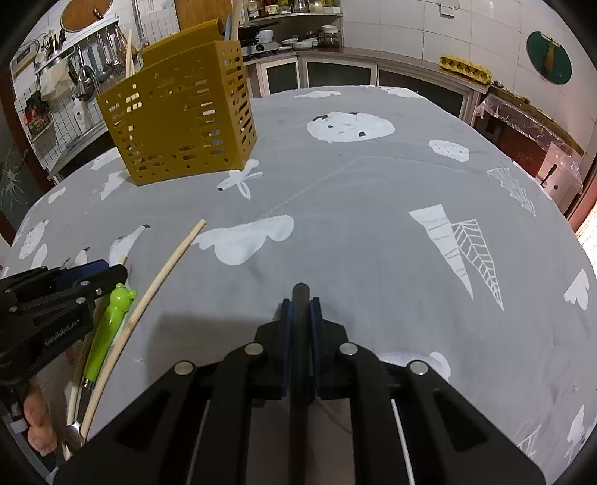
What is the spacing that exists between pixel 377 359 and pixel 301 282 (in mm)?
76

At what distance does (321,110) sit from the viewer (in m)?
0.293

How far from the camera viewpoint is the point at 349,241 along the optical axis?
15.1 cm

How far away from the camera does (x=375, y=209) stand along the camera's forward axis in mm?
167

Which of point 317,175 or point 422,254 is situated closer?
point 422,254

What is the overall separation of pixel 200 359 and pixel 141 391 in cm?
5.1

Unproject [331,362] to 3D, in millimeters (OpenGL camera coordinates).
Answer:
(11, -39, -69)

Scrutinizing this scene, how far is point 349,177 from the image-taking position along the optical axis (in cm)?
19.3

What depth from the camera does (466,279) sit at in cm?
12.2

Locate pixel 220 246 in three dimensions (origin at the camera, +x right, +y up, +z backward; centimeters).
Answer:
(-5.6, -0.1, -15.8)

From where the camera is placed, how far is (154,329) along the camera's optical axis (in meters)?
0.121

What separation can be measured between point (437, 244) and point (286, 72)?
58.26 inches

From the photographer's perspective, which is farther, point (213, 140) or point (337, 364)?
point (213, 140)

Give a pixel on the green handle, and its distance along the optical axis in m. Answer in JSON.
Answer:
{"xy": [111, 324], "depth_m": 0.118}

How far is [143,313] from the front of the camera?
0.420ft

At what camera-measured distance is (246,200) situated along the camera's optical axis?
18.5 centimetres

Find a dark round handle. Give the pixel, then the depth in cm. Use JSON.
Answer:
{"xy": [300, 294], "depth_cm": 12.8}

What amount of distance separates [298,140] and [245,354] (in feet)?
0.751

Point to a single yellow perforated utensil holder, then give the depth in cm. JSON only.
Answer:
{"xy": [179, 123], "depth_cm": 17.5}

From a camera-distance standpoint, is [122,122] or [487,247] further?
[122,122]
